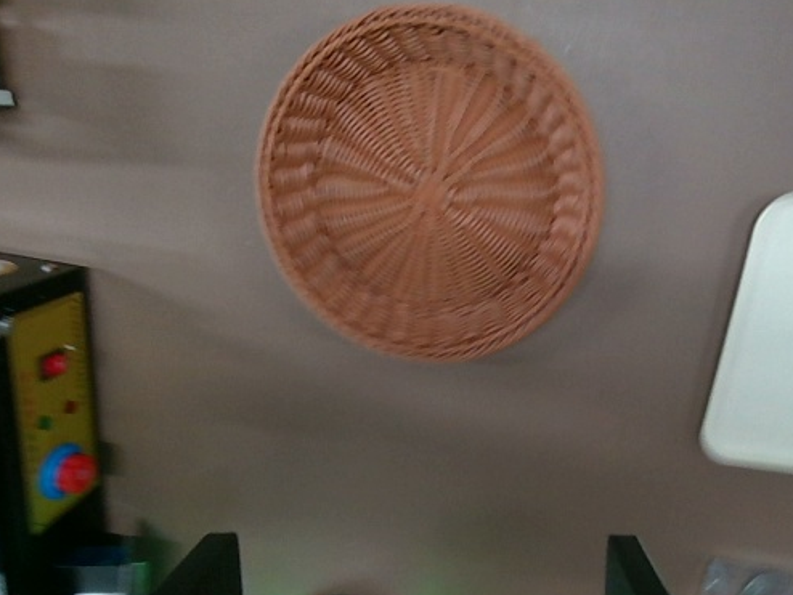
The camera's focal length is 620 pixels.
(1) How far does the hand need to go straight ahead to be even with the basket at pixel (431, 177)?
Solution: It's 42.3 centimetres.
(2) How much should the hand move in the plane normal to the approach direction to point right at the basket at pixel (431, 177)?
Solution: Go 2.5 centimetres to the left and 13.5 centimetres up.
